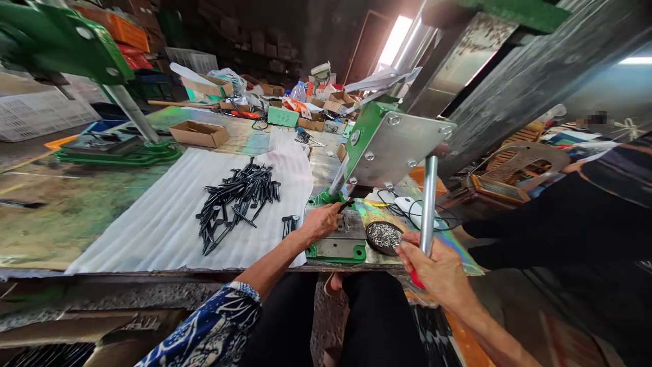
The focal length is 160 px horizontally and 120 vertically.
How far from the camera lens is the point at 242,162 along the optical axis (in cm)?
58.8

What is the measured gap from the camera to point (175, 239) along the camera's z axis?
0.335 m

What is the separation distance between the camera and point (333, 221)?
1.018ft

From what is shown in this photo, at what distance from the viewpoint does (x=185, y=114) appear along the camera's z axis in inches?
31.85

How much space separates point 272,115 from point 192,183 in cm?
65.1

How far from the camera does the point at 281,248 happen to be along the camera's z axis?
0.834ft

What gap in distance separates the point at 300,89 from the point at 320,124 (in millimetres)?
367

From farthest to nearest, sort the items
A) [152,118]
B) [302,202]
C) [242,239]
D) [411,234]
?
[152,118] > [302,202] > [242,239] > [411,234]

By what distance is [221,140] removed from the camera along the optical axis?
0.646m

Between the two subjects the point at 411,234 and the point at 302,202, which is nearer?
the point at 411,234

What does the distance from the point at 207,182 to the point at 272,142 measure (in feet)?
0.890

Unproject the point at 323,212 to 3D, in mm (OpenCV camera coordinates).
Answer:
(4, 74, 312)

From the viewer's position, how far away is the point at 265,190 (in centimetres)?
48.8

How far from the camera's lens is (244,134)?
759 millimetres

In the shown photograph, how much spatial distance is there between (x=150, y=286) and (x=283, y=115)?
119.8 centimetres

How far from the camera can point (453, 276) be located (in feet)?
0.627

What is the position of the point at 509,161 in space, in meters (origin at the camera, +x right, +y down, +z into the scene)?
(1.461, -0.227, 1.245)

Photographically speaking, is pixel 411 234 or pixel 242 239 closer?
pixel 411 234

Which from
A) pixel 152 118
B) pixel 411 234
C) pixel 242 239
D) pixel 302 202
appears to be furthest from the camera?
pixel 152 118

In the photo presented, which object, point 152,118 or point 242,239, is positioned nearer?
point 242,239

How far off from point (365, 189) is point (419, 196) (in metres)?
0.527

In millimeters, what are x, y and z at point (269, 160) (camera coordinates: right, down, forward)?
(-194, -117, 597)

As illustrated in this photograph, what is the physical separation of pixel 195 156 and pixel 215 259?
43.6 centimetres
